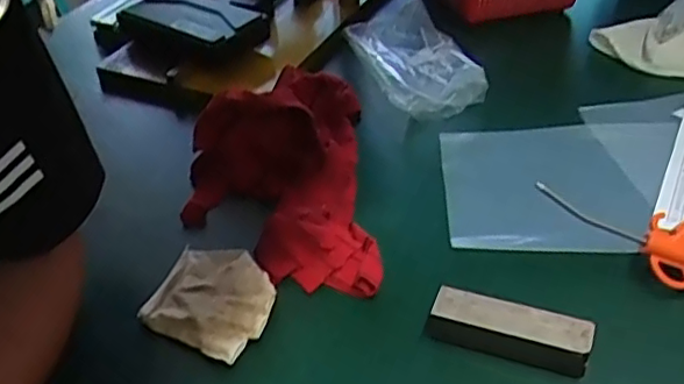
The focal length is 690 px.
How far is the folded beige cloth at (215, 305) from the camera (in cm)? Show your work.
Opposite edges: (248, 251), (180, 342)
Real span ≈ 9.8 cm
Span in the image = √((248 − 180)² + (342 − 251)²) = 114 px
Depth = focal length × real span ÷ span in the image = 690 × 9.8 ÷ 114 = 59.3 cm
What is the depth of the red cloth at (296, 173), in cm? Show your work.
Opposite edges: (304, 70), (305, 292)
Real span ≈ 22.4 cm
Span in the image = √((305 − 304)² + (292 − 70)²) = 222 px
Depth = focal length × real span ÷ span in the image = 690 × 22.4 ÷ 222 = 69.6 cm
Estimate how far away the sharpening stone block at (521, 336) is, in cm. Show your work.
Opposite edges: (431, 307), (591, 351)
Real span ≈ 12.7 cm
Span in the image = √((591 − 431)² + (351 − 307)²) = 166 px
Depth = focal length × real span ÷ span in the image = 690 × 12.7 ÷ 166 = 52.8 cm
